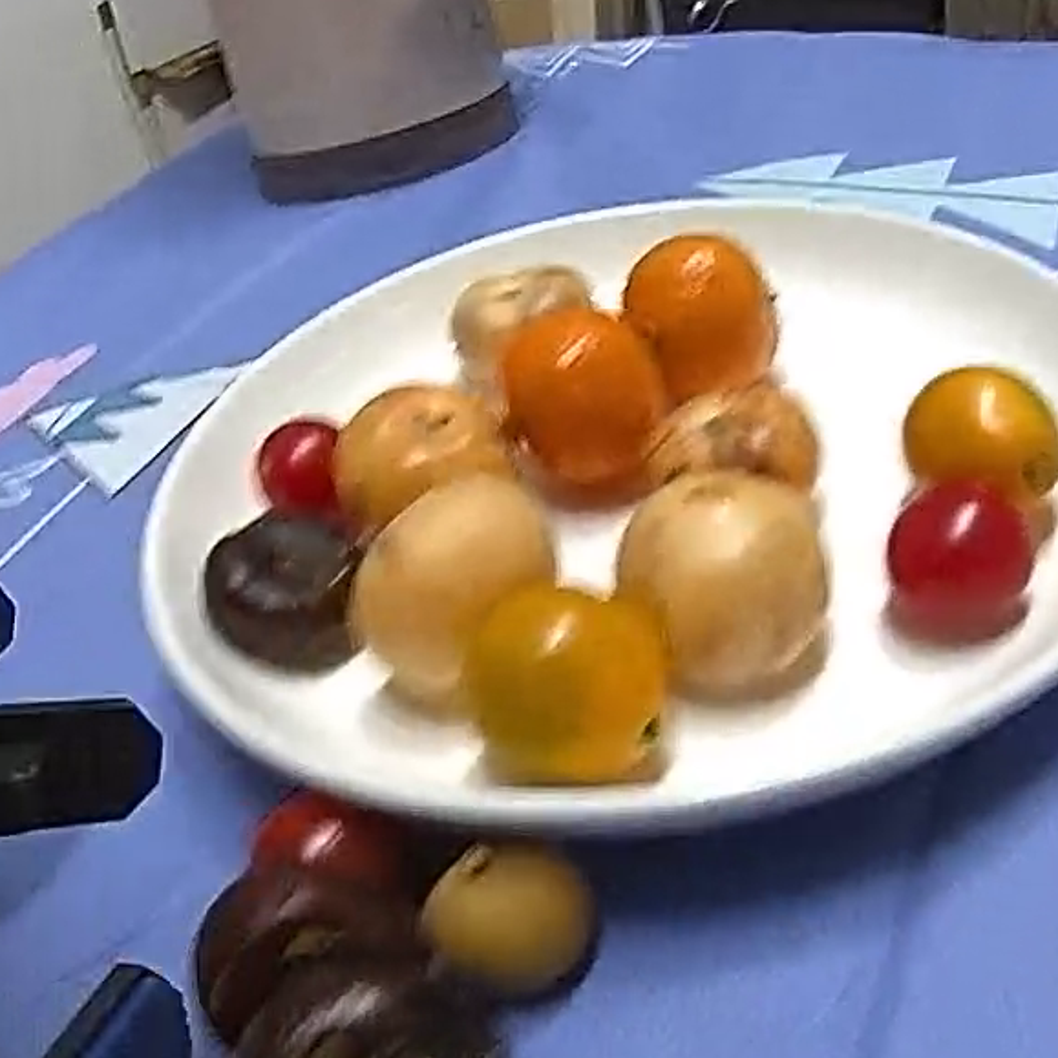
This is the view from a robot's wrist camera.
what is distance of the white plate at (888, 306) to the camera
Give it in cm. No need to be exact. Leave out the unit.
33

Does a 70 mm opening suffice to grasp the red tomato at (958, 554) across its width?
Yes.

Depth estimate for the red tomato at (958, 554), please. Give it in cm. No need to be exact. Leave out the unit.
22

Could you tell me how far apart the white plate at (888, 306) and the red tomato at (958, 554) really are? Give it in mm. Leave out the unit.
142

